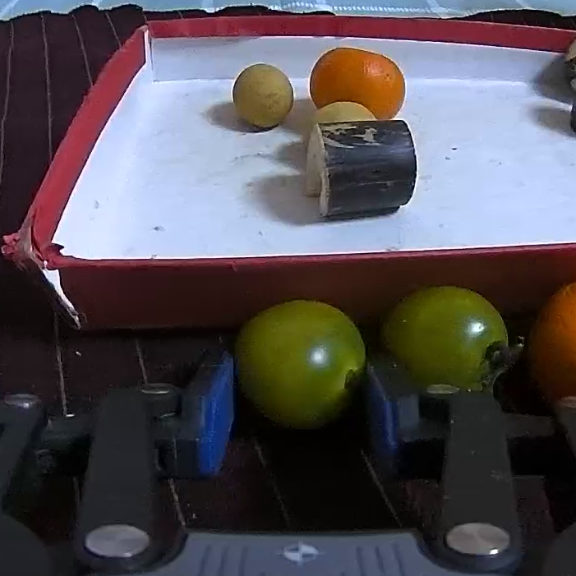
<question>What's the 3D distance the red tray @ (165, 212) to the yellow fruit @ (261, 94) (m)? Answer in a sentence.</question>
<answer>The distance is about 0.076 metres.</answer>
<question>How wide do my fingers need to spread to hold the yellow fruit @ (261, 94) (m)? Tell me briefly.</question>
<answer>Looks like 0.027 metres.</answer>
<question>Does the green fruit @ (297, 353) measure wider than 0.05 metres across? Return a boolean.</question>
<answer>false</answer>
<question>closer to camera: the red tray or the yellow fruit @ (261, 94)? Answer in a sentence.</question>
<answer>The closer one is the red tray.</answer>
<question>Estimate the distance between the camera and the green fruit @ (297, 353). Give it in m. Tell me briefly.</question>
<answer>0.139 metres, roughly.</answer>
